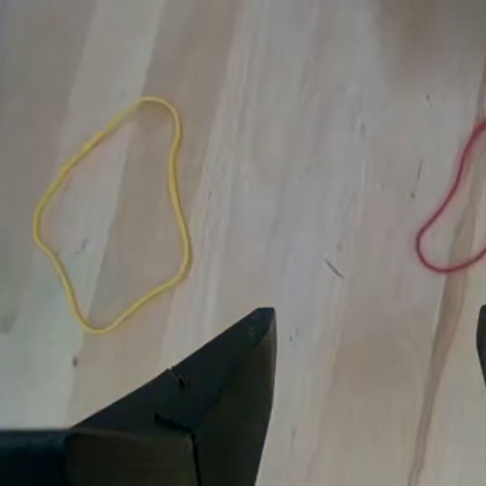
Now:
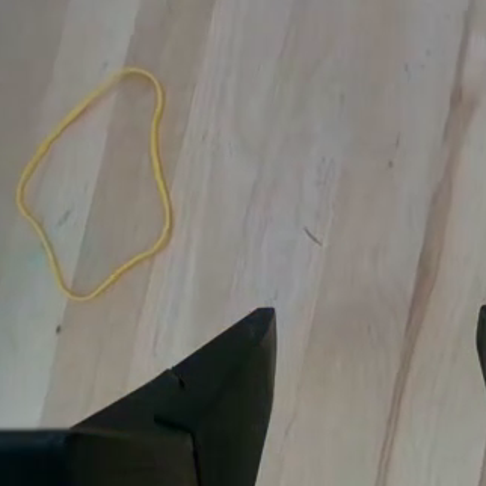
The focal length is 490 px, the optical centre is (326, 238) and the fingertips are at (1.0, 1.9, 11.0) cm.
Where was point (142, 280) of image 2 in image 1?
[161, 314]
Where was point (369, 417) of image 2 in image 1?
[394, 452]
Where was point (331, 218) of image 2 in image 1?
[353, 250]
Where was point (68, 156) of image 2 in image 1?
[85, 185]
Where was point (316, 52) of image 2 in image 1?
[336, 83]
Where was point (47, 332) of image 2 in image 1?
[64, 365]
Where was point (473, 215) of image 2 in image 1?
out of view
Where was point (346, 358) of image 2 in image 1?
[370, 394]
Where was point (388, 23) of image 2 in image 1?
[410, 53]
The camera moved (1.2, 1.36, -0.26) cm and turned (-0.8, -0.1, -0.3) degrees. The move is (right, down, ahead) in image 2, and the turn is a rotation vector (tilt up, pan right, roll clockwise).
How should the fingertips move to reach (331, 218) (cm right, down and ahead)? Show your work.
Same point in image 1: (353, 250)
Lens distortion: small
Corrected for the turn = (353, 250) rotated by (0.8, 0.1, 0.3) degrees = (354, 243)
Shift in y = 243 - 218 = 25 px
Pixels from centre = 243 - 238 = 5 px
Depth = (focal length * move down - pixels from centre * move ahead) / shift = (490 * 1.36 - 5 * (-0.26)) / 25 = (666.4 - (-1.3)) / 25 = 667.7 / 25 = 26.7 cm
Right of the camera = (x - centre x) * depth / focal length = (331 - 326) * 26.7 / 490 = 0.3 cm
Down from the camera = (y - centre y) * depth / focal length = (218 - 238) * 26.7 / 490 = -1.1 cm
From the fingertips = (right, down, depth) - fingertips = (0.3, -1.1, 26.7) - (1.0, 1.9, 11.0) = (-0.7, -3.0, 15.7) cm
Would the fingertips close on that exact spot? no
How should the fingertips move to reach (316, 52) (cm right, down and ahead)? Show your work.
Same point in image 1: (336, 83)
Lens distortion: small
Corrected for the turn = (336, 83) rotated by (0.8, 0.1, 0.3) degrees = (338, 75)
Shift in y = 75 - 52 = 23 px
Pixels from centre = 75 - 238 = -163 px
Depth = (focal length * move down - pixels from centre * move ahead) / shift = (490 * 1.36 - (-163) * (-0.26)) / 23 = (666.4 - 42.38) / 23 = 624.02 / 23 = 27.1 cm
Right of the camera = (x - centre x) * depth / focal length = (316 - 326) * 27.1 / 490 = -0.6 cm
Down from the camera = (y - centre y) * depth / focal length = (52 - 238) * 27.1 / 490 = -10.3 cm
From the fingertips = (right, down, depth) - fingertips = (-0.6, -10.3, 27.1) - (1.0, 1.9, 11.0) = (-1.6, -12.2, 16.1) cm
Would the fingertips close on that exact spot? no
